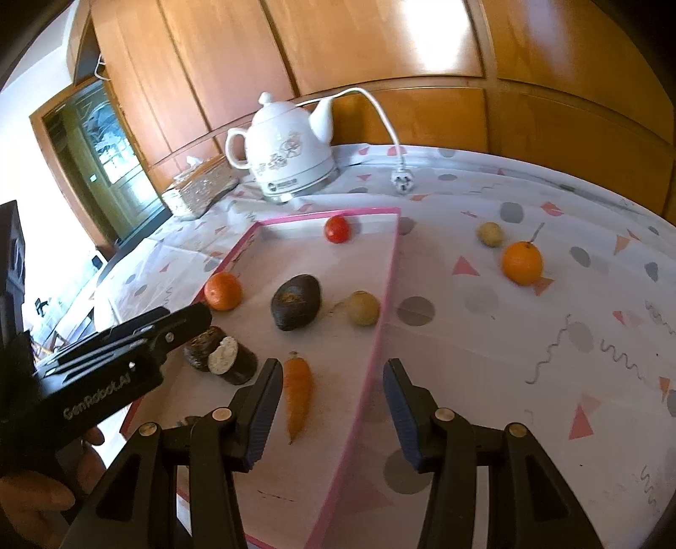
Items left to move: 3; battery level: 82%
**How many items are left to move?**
There are 3 items left to move.

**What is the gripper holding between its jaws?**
The gripper isn't holding anything; its jaws are open and empty.

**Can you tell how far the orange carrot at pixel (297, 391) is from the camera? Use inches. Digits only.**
6.3

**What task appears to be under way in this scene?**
Sorting or moving fruit and vegetables

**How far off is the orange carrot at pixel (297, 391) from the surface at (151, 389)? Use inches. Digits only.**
3.8

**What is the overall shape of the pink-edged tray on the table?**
Rectangular

